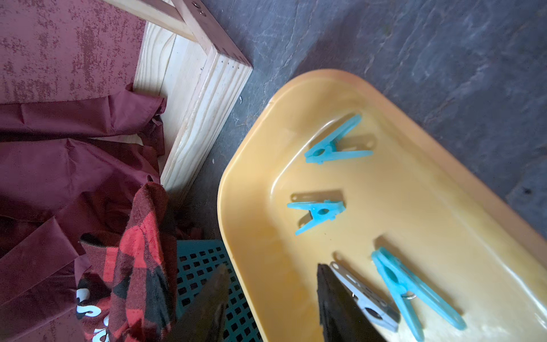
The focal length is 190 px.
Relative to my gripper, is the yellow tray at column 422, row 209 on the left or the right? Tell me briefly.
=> Measured against the claw, the yellow tray lies right.
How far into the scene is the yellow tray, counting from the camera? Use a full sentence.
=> The estimated depth of the yellow tray from the camera is 0.131m.
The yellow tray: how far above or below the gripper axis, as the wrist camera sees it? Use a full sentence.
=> Aligning the fingers with the yellow tray, as seen in the wrist camera, takes a vertical move of 0.005m up.
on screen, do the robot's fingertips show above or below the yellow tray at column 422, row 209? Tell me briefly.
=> The robot's fingertips appear below the yellow tray at column 422, row 209 in the picture.
